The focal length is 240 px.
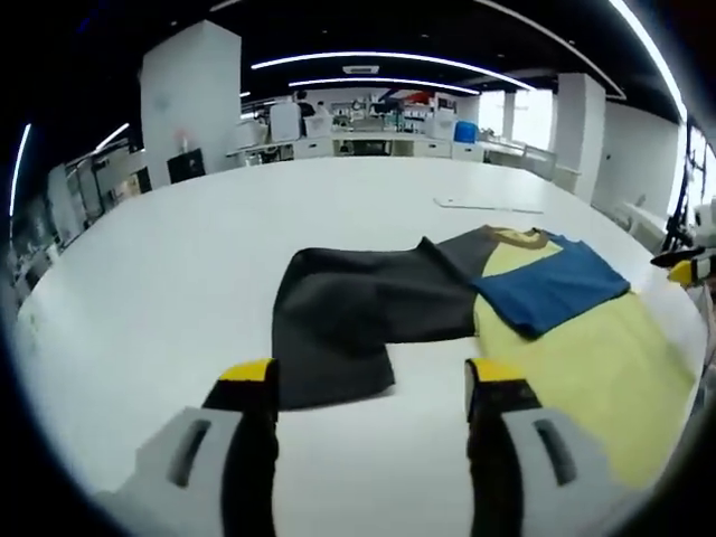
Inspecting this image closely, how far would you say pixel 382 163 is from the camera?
0.796 m

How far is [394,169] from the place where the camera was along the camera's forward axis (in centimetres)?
71.9

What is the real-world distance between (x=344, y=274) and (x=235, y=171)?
940 mm

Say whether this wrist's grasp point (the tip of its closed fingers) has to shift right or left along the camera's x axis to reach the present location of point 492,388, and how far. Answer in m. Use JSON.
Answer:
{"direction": "right", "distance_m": 0.051}

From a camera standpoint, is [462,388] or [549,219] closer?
[462,388]

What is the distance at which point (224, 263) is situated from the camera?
278 mm

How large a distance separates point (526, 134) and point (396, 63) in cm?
367.7

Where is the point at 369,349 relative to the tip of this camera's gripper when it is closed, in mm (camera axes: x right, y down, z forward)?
(3, 16, 50)

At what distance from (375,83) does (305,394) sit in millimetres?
6986

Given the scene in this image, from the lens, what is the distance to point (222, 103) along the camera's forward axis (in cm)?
189.5

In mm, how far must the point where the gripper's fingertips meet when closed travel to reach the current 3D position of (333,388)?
49

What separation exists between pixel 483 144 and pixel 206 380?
10.396 feet

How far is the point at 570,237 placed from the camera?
0.354 m

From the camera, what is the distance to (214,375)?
0.146 metres

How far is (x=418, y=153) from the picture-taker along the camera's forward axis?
2.163m

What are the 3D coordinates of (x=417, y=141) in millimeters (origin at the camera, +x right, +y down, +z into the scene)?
(487, -1213, 2097)

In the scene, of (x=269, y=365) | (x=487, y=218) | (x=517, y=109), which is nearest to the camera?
(x=269, y=365)

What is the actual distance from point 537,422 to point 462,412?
9.8 centimetres

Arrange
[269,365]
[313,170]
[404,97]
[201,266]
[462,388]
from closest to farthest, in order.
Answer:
[269,365] < [462,388] < [201,266] < [313,170] < [404,97]

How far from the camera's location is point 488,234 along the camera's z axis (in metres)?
0.333

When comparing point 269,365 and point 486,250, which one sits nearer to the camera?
point 269,365

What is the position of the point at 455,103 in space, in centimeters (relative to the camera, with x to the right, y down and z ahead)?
(204.5, -376.2, 435.5)

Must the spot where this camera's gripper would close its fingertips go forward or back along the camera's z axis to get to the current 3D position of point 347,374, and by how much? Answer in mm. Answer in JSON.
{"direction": "forward", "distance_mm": 34}

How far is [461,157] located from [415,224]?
228.3 centimetres

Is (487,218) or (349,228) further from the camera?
(487,218)

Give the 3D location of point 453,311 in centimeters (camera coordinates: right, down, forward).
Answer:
(7.8, 4.4, 20.6)

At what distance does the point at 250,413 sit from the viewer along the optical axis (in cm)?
6.3
